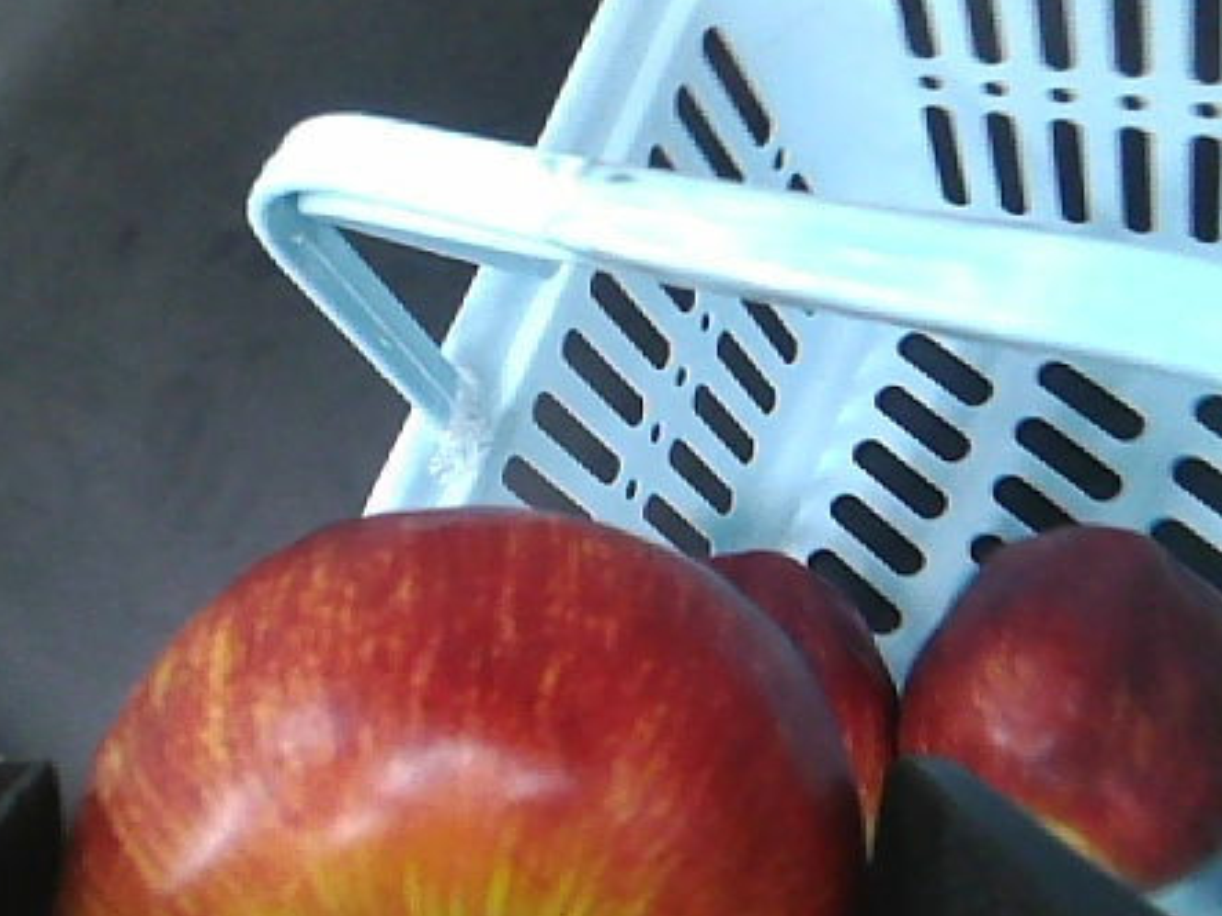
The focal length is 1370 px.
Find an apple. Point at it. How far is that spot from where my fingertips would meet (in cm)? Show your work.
Where the fingertips would meet: at (465, 868), depth ≈ 12.0 cm
Apple: at (462, 900), depth ≈ 9.4 cm
Ahead = object depth - fingertip depth = 9.4 - 12.0 = -2.6 cm
Right of the fingertips ≈ 0.0 cm
Down from the fingertips ≈ -0.5 cm
Total distance = √(ahead² + right² + down²) = √((-2.6)² + 0.0² + (-0.5)²) = 2.6 cm
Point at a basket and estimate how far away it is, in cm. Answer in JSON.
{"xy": [917, 238], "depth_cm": 14.7}
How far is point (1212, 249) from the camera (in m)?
0.36
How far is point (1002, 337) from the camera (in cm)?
14.3
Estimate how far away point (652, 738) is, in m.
0.10
